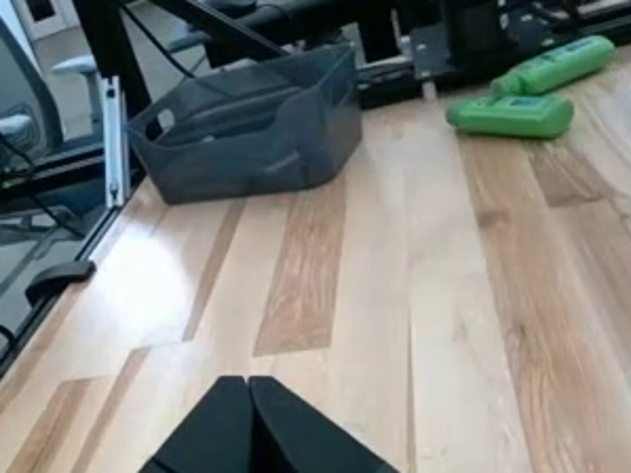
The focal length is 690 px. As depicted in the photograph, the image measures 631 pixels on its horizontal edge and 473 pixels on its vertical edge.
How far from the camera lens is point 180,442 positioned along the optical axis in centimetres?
7.7

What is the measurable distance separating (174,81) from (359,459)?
0.765 m

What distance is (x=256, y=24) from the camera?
1.122 meters

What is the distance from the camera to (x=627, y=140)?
53.1 cm

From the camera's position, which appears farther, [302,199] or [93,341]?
[302,199]

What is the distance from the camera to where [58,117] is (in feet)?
7.279

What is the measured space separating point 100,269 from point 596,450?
406mm

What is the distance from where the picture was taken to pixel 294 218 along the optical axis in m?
0.555

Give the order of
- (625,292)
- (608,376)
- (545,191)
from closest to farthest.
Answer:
1. (608,376)
2. (625,292)
3. (545,191)

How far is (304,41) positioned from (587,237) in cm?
83.4

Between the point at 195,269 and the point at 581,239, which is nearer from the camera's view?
the point at 581,239

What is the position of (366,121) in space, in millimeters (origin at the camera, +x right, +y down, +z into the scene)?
(47, -114, 718)

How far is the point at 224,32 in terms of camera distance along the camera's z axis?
73.3cm

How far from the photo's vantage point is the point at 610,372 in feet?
1.076

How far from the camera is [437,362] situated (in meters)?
0.359

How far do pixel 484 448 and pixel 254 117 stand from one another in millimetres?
461

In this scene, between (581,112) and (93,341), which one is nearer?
(93,341)

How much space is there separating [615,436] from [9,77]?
7.126ft

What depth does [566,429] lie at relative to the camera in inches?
11.92

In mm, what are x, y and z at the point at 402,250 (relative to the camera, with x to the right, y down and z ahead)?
(54, 10, 469)

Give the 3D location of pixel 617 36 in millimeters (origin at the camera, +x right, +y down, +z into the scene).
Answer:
(275, -184, 717)

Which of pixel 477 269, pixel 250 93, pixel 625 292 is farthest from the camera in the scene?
pixel 250 93

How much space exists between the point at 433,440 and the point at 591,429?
62mm
